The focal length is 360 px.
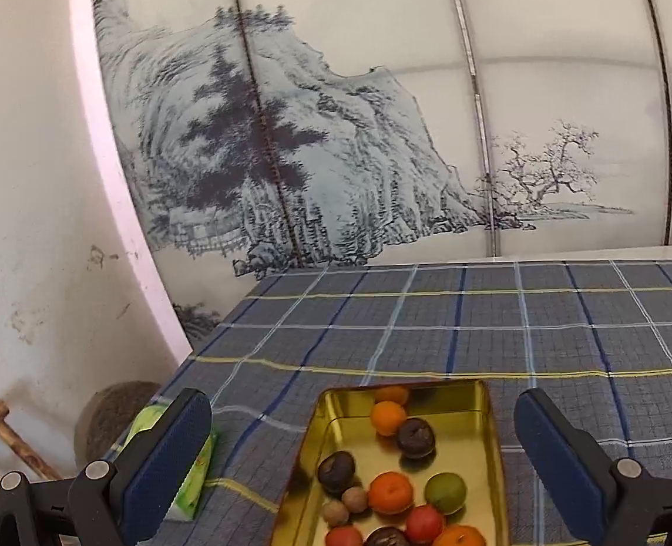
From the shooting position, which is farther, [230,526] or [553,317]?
[553,317]

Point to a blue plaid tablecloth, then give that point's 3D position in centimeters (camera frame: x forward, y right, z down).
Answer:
[571,323], at (44.0, 33.9, 7.0)

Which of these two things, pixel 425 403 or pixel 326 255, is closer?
pixel 425 403

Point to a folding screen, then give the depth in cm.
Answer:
(395, 123), 75.5 cm

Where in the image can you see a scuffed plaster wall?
(1,194)

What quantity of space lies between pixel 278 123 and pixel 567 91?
2.203 ft

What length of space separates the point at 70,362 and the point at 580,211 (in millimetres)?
1380

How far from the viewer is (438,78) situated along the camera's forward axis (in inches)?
27.23

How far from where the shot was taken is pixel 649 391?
28.0cm

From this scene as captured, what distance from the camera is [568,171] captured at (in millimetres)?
685

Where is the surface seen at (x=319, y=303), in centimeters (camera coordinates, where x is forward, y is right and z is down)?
(68.3, -3.2, 5.8)

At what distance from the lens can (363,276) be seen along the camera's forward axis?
0.76 metres

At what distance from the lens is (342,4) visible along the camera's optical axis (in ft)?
2.13

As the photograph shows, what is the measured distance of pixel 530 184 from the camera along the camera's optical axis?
73.2 centimetres

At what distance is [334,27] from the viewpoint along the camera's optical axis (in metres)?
0.68

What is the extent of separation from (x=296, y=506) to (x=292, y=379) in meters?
0.22

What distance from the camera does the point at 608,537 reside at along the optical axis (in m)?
0.04

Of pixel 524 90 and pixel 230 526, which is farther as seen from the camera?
pixel 524 90

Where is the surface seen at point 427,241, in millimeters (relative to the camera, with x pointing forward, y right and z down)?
(853, 219, -77)

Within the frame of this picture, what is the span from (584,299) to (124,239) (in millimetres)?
1221
